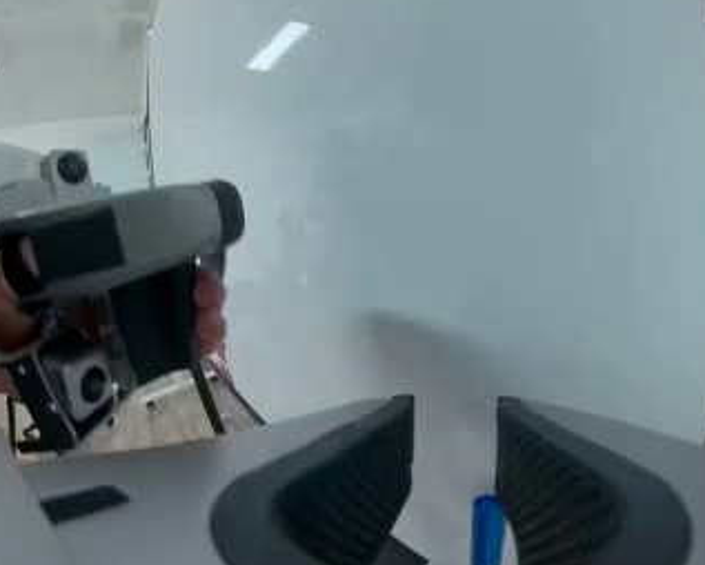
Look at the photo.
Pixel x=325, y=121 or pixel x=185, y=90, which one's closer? Pixel x=325, y=121
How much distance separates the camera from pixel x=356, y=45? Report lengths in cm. 15.6 cm
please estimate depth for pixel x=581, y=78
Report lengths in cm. 7.5 cm
